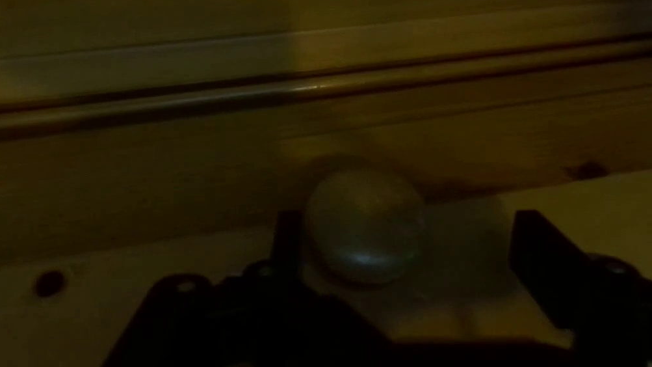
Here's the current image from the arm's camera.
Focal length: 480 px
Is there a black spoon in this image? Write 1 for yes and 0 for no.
0
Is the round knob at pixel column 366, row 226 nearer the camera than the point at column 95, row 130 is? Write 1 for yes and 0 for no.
1
